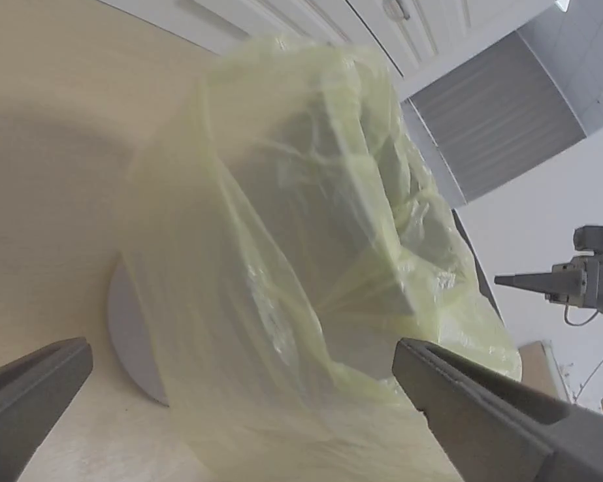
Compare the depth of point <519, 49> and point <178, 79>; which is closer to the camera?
The closer one is point <178, 79>.
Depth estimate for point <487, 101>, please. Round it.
Approximately 542 cm.
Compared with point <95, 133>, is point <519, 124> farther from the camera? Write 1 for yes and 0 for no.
1
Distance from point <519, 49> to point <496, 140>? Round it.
162 cm
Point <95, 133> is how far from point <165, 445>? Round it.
The distance is about 31 cm.
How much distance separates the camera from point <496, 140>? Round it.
Roughly 532 cm.
